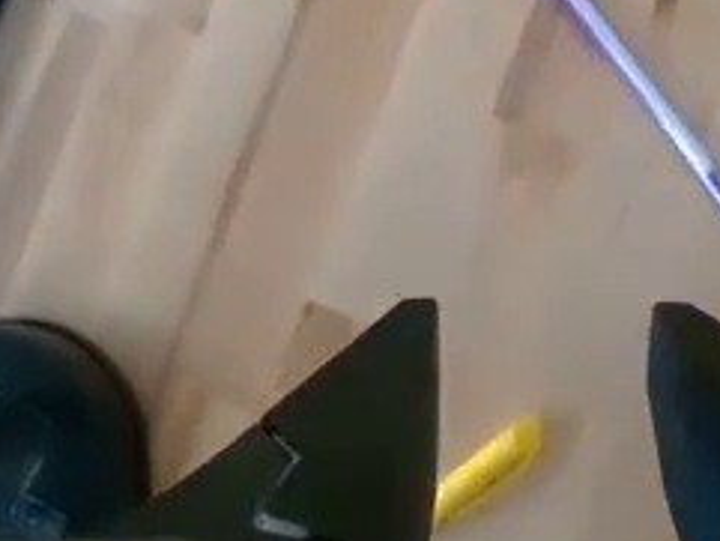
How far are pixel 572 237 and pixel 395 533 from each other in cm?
30.2

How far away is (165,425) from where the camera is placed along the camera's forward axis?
1.385 ft

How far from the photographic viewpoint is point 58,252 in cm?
43.7

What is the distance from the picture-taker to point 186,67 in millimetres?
417

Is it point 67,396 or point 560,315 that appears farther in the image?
point 67,396

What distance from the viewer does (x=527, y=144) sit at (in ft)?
1.223

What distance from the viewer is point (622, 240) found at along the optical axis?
362mm

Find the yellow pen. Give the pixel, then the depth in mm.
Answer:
(485,473), 373 mm

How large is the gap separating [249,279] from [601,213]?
147 mm

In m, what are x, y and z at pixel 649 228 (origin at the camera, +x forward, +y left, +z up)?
(0.359, -0.110, 0.016)

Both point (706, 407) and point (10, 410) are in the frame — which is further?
point (10, 410)

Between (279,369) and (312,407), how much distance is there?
32.8 centimetres

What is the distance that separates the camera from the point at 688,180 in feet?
1.162

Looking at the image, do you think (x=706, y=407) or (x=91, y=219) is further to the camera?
(x=91, y=219)

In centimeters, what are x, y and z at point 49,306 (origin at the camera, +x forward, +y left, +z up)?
(43.9, 13.4, -1.4)

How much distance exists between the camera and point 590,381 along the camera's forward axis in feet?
1.205

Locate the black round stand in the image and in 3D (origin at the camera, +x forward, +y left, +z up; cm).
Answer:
[7,410], at (41.2, 14.1, -5.5)

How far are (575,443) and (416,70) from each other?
159 mm

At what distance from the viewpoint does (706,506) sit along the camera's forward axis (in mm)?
87
